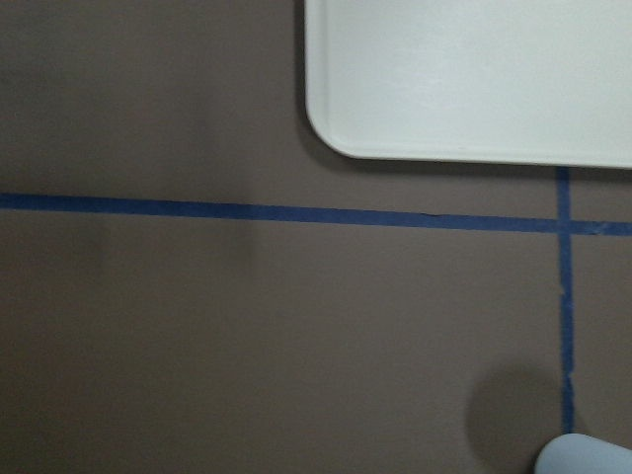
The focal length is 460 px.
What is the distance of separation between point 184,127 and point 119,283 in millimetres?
107

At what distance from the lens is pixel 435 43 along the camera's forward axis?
319mm

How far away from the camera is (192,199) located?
294mm

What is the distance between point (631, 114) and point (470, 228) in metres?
0.152

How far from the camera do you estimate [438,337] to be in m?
0.309

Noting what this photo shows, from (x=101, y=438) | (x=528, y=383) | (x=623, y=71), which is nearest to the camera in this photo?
(x=101, y=438)

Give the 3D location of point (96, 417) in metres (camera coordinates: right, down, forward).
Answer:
(-0.135, 0.109, 0.280)

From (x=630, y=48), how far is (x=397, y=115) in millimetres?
189

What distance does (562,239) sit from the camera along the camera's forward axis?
323 mm

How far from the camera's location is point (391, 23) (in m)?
0.316

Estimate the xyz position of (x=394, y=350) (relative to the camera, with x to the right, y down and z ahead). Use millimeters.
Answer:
(52, 73, 305)

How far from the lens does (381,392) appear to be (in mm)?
302

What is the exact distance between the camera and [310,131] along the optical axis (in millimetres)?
304

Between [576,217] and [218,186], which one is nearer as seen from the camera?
[218,186]

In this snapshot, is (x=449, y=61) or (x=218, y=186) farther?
(x=449, y=61)

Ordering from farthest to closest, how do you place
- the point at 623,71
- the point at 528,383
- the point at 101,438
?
the point at 623,71, the point at 528,383, the point at 101,438

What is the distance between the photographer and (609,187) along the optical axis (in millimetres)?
330

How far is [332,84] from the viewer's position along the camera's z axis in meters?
0.308

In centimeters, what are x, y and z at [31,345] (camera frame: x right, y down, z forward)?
(-17.3, 6.4, 27.8)

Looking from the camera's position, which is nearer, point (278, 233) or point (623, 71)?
point (278, 233)

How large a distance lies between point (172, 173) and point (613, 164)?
1.011ft

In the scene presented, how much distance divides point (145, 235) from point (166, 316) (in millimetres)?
53

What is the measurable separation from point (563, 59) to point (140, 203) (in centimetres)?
31.1
